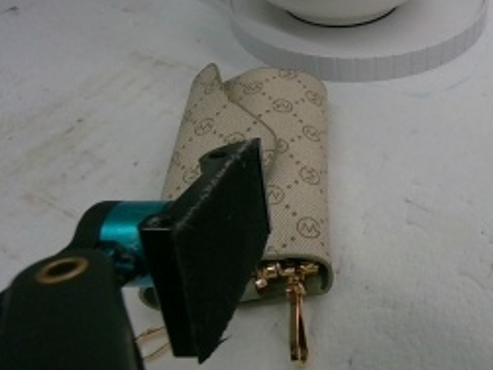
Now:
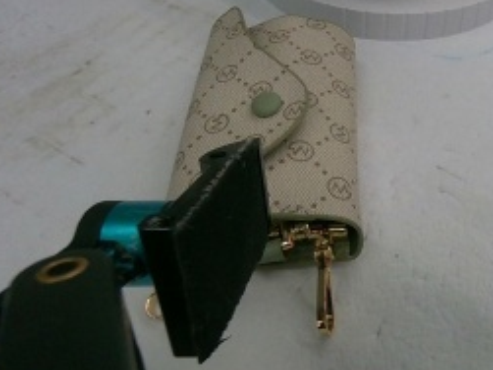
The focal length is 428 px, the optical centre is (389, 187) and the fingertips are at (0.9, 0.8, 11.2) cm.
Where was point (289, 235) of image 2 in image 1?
[263, 274]
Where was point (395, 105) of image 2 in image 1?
[366, 143]
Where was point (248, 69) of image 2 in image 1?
[223, 122]
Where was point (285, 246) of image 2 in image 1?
[260, 285]
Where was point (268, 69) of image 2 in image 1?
[241, 121]
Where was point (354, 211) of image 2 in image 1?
[323, 248]
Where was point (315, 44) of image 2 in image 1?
[286, 93]
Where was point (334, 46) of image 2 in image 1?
[305, 93]
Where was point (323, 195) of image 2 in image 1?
[292, 235]
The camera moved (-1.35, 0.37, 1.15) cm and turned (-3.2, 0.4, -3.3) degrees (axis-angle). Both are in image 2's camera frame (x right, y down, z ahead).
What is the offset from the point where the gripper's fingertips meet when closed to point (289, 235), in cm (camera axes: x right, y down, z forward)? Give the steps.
Same point in image 1: (263, 274)
Lens distortion: small
With the camera's turn undone = (263, 274) rotated by (3.2, -0.4, 3.3) degrees = (257, 242)
Shift in x = 257 - 289 = -32 px
Pixels from centre = 257 - 389 = -132 px
Depth = (focal length × move right - pixels from centre × move ahead) / shift = (428 × (-1.35) - (-132) × 1.15) / (-32) = (-577.8 - (-151.8)) / (-32) = -426 / (-32) = 13.3 cm
Right of the camera = (x - centre x) × depth / focal length = (289 - 389) × 13.3 / 428 = -3.1 cm
Down from the camera = (y - centre y) × depth / focal length = (235 - 187) × 13.3 / 428 = 1.5 cm
Offset = (right, down, depth) - fingertips = (-3.1, 1.5, 13.3) - (0.9, 0.8, 11.2) = (-4.0, 0.7, 2.1) cm
Between the fingers? no
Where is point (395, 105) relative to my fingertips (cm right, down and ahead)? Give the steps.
Same point in image 1: (366, 143)
Lens distortion: small
With the camera's turn undone = (366, 143) rotated by (3.2, -0.4, 3.3) degrees = (366, 117)
Shift in x = 366 - 395 = -29 px
Pixels from centre = 366 - 389 = -23 px
Depth = (focal length × move right - pixels from centre × move ahead) / shift = (428 × (-1.35) - (-23) × 1.15) / (-29) = (-577.8 - (-26.45)) / (-29) = -551.35 / (-29) = 19.0 cm
Right of the camera = (x - centre x) × depth / focal length = (395 - 389) × 19.0 / 428 = 0.3 cm
Down from the camera = (y - centre y) × depth / focal length = (105 - 187) × 19.0 / 428 = -3.6 cm
Offset = (right, down, depth) - fingertips = (0.3, -3.6, 19.0) - (0.9, 0.8, 11.2) = (-0.6, -4.4, 7.8) cm
Between the fingers? no
